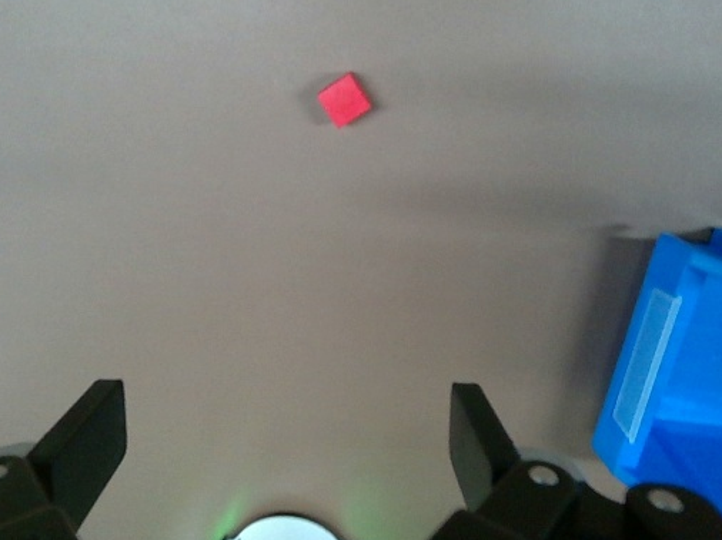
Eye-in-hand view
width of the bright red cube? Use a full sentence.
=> The real-world width of the bright red cube is close to 3.5 centimetres.
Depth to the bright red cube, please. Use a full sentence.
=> In this image, the depth of the bright red cube is roughly 47.7 centimetres.
